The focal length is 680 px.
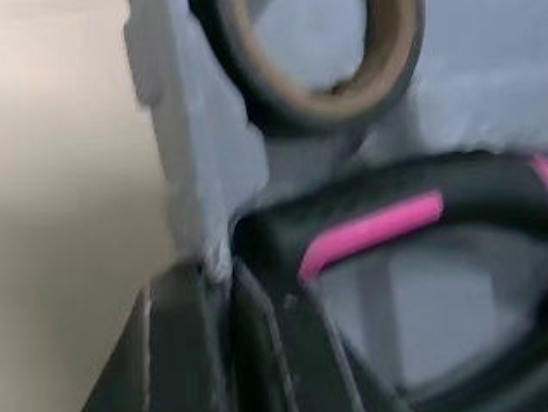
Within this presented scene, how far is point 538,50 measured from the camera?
0.509 ft

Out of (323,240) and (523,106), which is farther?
(523,106)

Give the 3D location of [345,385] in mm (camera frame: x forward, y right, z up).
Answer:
(65, 7, -17)

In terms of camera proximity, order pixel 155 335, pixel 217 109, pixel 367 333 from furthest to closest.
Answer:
pixel 367 333, pixel 217 109, pixel 155 335

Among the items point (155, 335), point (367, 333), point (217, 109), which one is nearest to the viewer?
point (155, 335)

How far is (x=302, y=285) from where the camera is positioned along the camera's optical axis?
7.9 cm

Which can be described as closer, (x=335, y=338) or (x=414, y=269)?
(x=335, y=338)

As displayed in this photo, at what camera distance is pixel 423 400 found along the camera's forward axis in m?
0.124

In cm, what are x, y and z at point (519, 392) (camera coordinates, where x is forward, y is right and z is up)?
(12.6, 4.4, -3.3)

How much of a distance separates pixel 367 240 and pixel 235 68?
33 mm

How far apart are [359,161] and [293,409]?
0.071 m

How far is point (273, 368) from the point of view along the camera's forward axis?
6.6 cm

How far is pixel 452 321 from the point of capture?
133 millimetres

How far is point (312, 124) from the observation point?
108mm

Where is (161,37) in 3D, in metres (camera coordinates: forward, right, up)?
(0.090, -0.015, 0.022)

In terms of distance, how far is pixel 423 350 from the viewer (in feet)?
0.422

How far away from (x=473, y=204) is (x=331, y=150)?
26 mm

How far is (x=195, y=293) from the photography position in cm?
7.6

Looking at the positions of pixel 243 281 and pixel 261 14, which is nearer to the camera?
pixel 243 281

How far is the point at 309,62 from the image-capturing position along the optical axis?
0.115 metres

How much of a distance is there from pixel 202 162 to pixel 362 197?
3.2 cm

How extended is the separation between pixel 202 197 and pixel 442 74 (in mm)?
69

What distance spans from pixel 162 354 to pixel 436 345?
0.078 meters
